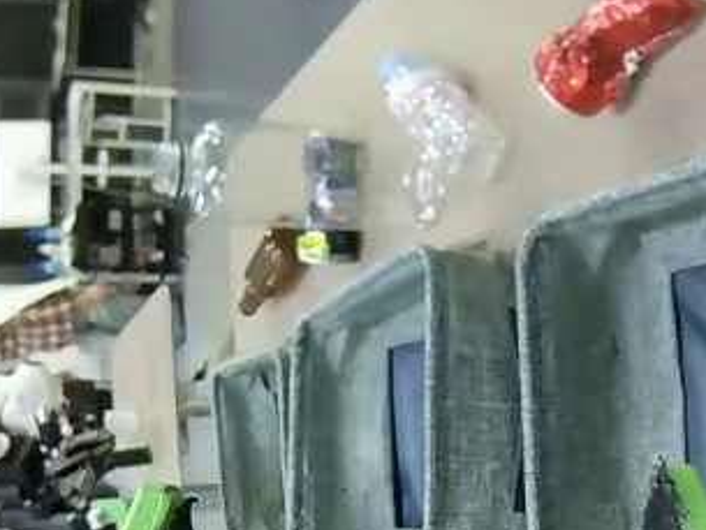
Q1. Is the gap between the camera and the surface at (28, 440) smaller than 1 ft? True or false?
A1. false

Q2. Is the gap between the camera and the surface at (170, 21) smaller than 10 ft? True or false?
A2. false

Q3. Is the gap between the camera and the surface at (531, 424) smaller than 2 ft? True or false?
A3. true

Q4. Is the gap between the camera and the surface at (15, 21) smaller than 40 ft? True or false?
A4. true

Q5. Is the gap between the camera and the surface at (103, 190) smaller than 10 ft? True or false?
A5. false

